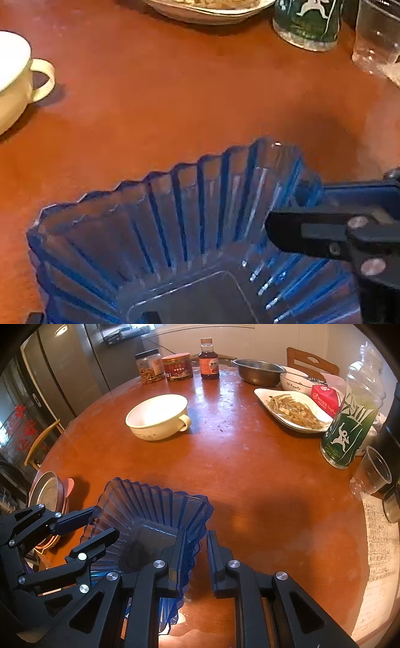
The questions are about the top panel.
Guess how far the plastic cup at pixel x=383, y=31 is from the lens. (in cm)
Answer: 31.1
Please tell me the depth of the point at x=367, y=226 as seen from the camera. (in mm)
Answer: 104
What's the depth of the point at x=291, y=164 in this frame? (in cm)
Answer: 15.5
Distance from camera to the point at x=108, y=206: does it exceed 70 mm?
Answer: yes
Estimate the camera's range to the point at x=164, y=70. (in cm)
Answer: 29.9
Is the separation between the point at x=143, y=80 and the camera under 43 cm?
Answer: yes
